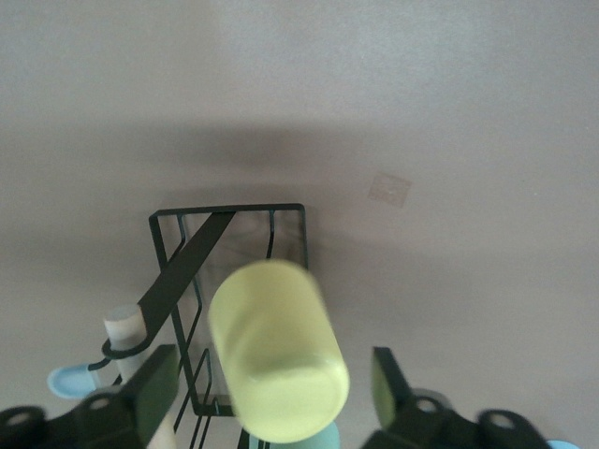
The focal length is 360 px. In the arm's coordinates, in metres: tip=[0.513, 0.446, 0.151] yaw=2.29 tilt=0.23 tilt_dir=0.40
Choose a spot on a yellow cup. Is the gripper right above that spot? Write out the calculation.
Yellow cup: at (277, 348)
Spot straight below the gripper: (278, 353)
Error right in the image ≈ -0.001 m
Error up in the image ≈ 0.001 m
Image right, in the arm's axes = (cos(yaw), sin(yaw)) = (cos(2.29), sin(2.29)) = (-0.659, 0.752)
Image up, in the arm's axes = (-sin(yaw), cos(yaw)) = (-0.752, -0.659)
Move = error right * image right + error up * image up = -0.001 * (-0.659, 0.752) + 0.001 * (-0.752, -0.659) = (0.000, -0.001) m
Goal = tip + move = (0.513, 0.446) + (0.000, -0.001) = (0.513, 0.445) m
Distance to move = sqrt(0.000^2 + (-0.001)^2) = 0.001 m
Lined up (within 0.02 m)? 0.001 < 0.02, so yes
